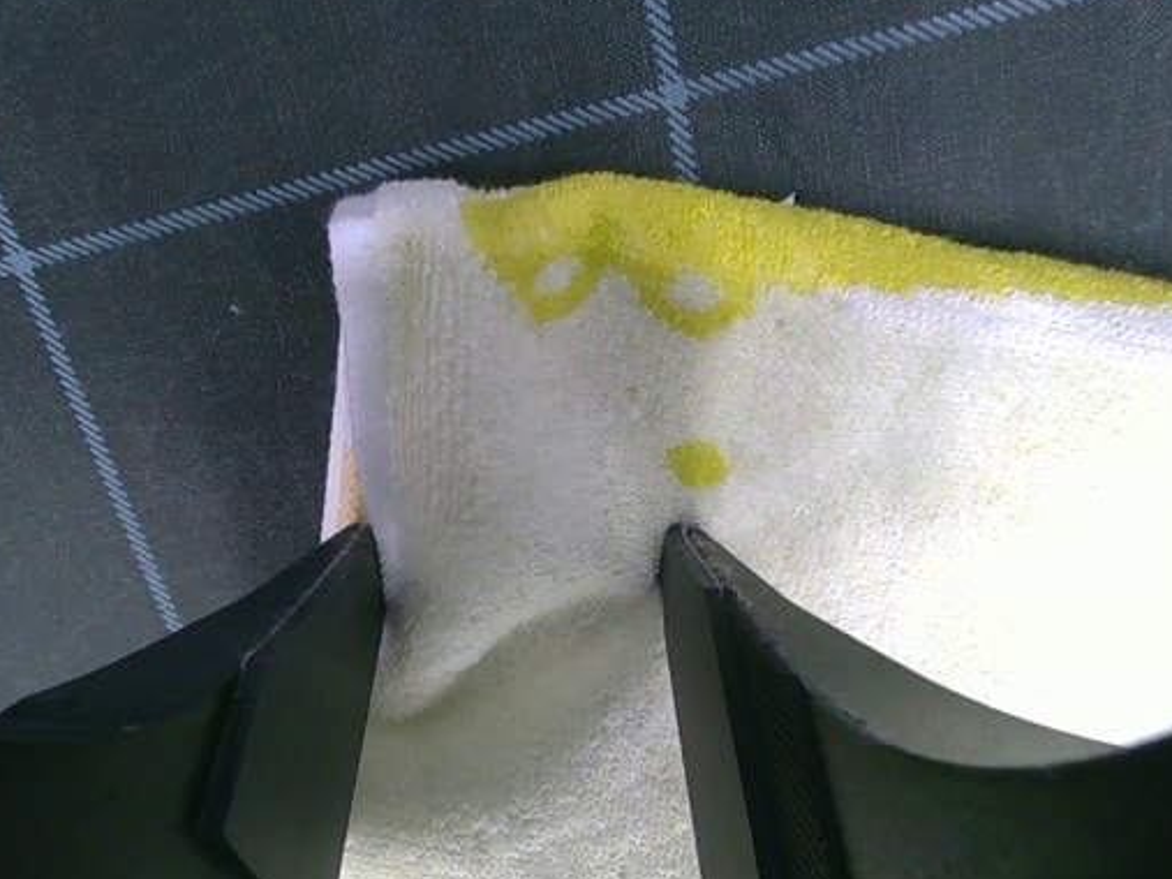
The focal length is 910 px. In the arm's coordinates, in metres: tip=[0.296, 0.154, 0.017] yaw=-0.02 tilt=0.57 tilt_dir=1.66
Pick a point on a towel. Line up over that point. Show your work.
Towel: at (992, 461)
Going straight down, the gripper lands at: (520, 556)
Gap right in the picture ≈ 0.072 m
Gap up in the picture ≈ 0.019 m
Picture right, in the arm's axes = (cos(yaw), sin(yaw)) = (cos(-0.02), sin(-0.02)) = (1.000, -0.020)
Picture up, in the arm's axes = (-sin(yaw), cos(yaw)) = (0.020, 1.000)
Move = gap right × picture right + gap up × picture up = 0.072 × (1.000, -0.020) + 0.019 × (0.020, 1.000) = (0.072, 0.018) m
Target = tip + move = (0.296, 0.154) + (0.072, 0.018) = (0.368, 0.172) m
Distance to move = √(0.072² + 0.018²) = 0.074 m
Lined up to begin with (within 0.02 m)? 0.074 ≥ 0.02, so no
